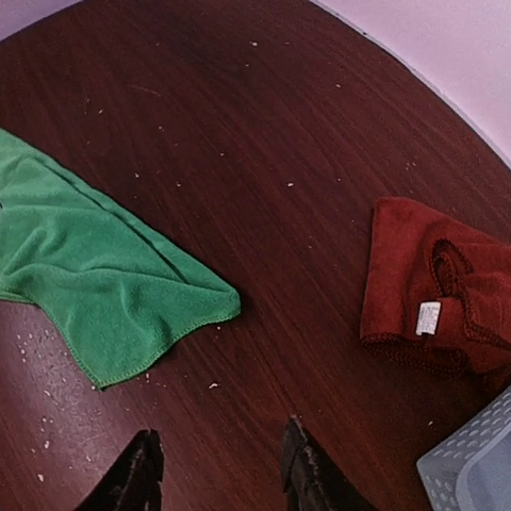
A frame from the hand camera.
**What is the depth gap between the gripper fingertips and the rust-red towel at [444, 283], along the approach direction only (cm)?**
18.4 cm

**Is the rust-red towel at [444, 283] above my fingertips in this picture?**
yes

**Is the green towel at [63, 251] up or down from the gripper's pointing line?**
down

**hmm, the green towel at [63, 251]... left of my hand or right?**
left

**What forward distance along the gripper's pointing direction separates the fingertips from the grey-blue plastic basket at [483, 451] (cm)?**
4.0 cm

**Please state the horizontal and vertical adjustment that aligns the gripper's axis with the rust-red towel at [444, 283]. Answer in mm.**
202 mm right and 50 mm down

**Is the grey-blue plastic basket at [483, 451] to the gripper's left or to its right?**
right

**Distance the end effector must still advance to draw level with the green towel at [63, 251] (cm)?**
23.1 cm

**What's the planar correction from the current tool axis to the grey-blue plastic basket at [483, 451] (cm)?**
17.5 cm right and 10.1 cm down

